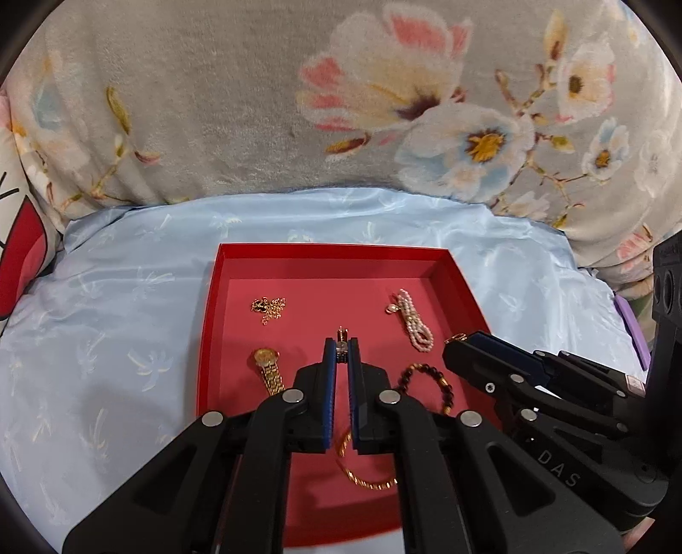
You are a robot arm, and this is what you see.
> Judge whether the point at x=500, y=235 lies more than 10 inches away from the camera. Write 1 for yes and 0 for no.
1
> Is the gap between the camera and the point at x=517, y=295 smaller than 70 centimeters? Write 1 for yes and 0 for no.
1
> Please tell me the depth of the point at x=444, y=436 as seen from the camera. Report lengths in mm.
About 65 millimeters.
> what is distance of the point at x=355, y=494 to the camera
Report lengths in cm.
Depth: 14.5 centimeters.
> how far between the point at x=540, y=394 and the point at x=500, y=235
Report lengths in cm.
37.5 centimeters
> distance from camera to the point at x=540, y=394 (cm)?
I'd estimate 7.7 centimeters.
